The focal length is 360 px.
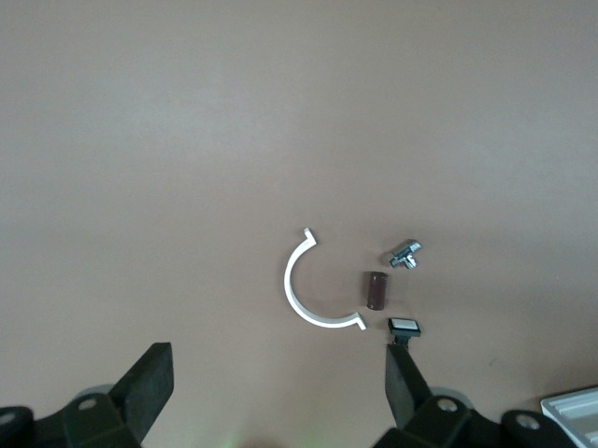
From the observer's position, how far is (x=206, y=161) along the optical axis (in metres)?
0.611

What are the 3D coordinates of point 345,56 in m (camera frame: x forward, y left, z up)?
(0.573, -0.069, 0.273)

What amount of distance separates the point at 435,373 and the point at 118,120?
0.712 m

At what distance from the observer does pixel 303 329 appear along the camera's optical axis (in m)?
0.651

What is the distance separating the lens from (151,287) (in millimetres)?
651

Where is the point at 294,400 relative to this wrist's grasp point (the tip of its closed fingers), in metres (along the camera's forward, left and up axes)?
(0.511, 0.003, -0.262)

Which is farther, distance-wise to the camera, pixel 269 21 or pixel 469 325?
pixel 469 325

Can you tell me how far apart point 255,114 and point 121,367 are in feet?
1.741

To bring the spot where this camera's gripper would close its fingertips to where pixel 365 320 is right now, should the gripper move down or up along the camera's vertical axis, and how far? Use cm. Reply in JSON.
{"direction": "down", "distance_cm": 10.3}

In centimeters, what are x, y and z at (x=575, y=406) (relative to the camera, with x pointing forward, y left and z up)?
(62.5, -47.4, -31.0)

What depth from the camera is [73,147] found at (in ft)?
2.021

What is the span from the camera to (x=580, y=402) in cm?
62.5

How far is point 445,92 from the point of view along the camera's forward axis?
1.888ft

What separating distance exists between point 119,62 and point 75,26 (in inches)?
3.45

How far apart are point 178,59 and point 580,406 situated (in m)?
0.900

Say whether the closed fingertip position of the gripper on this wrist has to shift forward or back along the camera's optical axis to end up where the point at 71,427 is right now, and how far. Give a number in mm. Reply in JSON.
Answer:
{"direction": "back", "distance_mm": 68}

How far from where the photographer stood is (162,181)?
0.619m

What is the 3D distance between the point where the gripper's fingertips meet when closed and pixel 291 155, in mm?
475

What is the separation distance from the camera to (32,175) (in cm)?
62.7

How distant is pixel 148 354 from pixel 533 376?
0.726m

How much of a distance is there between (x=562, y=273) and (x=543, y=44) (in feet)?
1.226

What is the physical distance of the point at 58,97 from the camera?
1.979 ft

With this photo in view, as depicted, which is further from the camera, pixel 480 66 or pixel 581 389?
pixel 581 389

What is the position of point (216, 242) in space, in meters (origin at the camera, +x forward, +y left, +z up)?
(0.632, 0.149, -0.025)
